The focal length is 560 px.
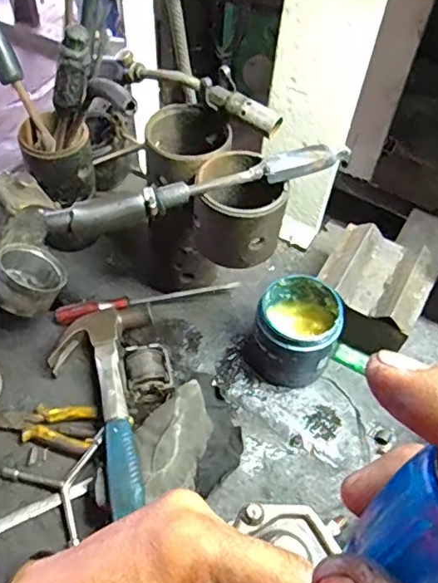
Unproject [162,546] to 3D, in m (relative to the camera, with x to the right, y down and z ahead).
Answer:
(-0.022, 0.101, 0.220)

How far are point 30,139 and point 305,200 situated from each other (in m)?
0.47

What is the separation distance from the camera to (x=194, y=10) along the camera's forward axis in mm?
2355

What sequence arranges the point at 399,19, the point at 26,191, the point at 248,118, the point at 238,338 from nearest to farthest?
the point at 248,118 < the point at 26,191 < the point at 238,338 < the point at 399,19

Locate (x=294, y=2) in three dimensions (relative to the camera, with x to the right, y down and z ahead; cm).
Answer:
(9.8, -37.7, 72.9)

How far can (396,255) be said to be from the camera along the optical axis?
683 mm

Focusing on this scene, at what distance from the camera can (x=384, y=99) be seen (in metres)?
1.08

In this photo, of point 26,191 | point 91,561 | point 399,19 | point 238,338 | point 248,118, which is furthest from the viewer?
point 399,19

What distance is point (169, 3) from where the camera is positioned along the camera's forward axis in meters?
0.65

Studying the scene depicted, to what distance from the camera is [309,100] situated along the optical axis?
2.708 ft

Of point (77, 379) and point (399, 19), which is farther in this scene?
point (399, 19)

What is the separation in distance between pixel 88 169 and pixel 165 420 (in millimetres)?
317

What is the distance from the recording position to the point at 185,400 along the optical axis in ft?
1.97

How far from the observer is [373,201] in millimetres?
1313

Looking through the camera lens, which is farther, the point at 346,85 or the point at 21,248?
the point at 346,85

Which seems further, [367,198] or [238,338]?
[367,198]

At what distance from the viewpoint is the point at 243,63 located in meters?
2.13

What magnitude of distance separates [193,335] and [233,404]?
101mm

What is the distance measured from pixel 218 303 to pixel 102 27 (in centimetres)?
34.9

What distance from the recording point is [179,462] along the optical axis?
1.867 feet

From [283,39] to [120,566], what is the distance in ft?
2.37

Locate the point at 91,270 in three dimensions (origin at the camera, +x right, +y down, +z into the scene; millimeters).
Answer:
(-180, -30, 776)

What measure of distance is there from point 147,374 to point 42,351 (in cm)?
16.4
